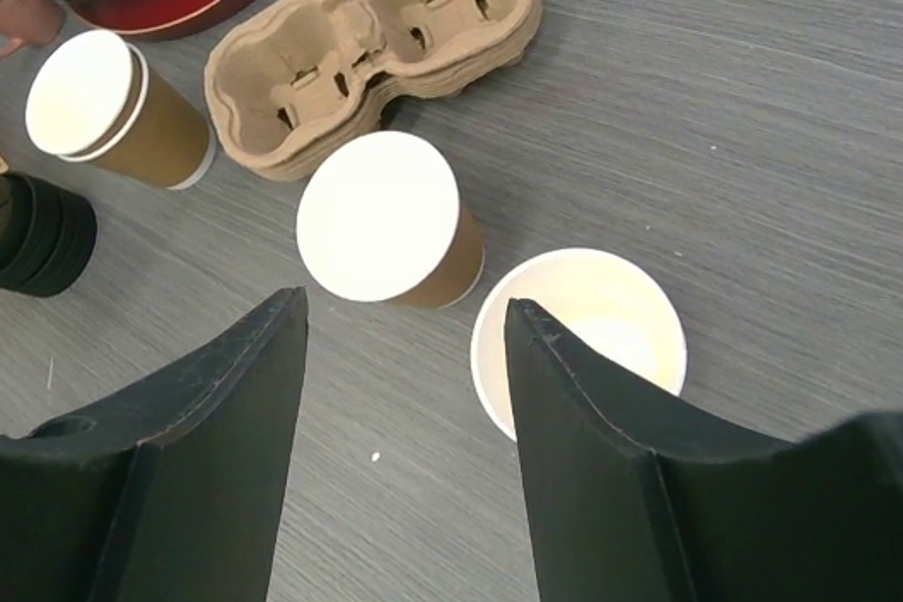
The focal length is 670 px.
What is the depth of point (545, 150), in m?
0.408
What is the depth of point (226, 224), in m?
0.484
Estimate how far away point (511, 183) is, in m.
0.410
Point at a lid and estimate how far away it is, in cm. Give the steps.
Pixel: (376, 222)
Edges: (330, 289), (427, 143)
Span in pixels = sqrt((427 - 330)**2 + (289 - 143)**2) = 175 px
Actual span ~ 8.7 cm
Depth = focal length * actual span / span in pixels = 670 * 8.7 / 175 = 33.3 cm
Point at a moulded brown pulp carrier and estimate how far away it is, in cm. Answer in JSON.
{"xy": [437, 5], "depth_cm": 43.1}
